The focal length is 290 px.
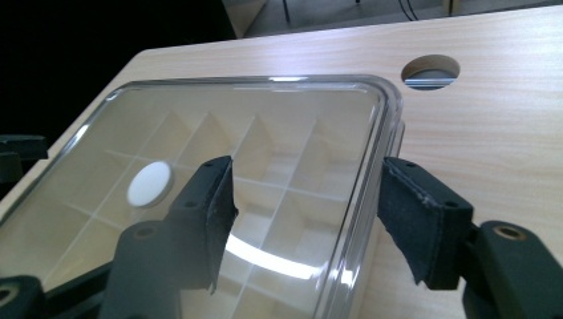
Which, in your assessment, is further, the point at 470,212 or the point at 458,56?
the point at 458,56

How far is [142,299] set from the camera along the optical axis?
4.7 cm

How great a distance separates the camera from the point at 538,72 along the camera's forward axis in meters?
0.23

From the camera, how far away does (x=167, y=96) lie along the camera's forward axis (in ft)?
0.94

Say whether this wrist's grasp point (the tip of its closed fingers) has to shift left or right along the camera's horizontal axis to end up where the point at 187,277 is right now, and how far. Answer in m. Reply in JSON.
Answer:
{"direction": "left", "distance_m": 0.033}

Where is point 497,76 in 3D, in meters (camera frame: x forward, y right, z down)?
(0.241, 0.182, -0.070)

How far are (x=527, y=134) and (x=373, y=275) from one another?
150 mm

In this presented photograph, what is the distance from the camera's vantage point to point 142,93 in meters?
0.30

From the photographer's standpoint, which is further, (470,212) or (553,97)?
(553,97)

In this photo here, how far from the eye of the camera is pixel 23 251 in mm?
249

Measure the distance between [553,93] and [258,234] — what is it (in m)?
0.25

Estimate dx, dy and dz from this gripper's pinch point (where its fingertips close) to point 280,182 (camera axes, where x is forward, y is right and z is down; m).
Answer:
(0.144, -0.009, 0.014)

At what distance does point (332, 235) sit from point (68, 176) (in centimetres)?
25.8

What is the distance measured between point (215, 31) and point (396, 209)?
1.35 m

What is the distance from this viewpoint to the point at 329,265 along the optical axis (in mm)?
129

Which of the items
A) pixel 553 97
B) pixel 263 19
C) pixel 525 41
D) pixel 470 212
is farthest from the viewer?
pixel 263 19

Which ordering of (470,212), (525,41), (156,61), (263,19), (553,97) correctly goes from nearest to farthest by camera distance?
(470,212), (553,97), (525,41), (156,61), (263,19)

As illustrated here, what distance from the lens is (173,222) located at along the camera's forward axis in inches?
2.74

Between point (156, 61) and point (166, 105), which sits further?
point (156, 61)

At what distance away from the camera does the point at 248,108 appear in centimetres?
24.6

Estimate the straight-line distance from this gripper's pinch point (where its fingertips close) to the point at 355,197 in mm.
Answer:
44

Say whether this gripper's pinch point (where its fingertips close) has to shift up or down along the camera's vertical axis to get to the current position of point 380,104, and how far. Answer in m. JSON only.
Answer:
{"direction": "up", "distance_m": 0.039}

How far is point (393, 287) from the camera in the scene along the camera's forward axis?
180 mm

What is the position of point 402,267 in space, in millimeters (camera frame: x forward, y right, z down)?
(185, 79, 70)

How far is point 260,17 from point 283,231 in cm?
193.8

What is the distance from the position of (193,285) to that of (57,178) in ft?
0.91

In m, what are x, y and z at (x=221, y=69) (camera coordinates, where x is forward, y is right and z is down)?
(0.418, -0.087, -0.129)
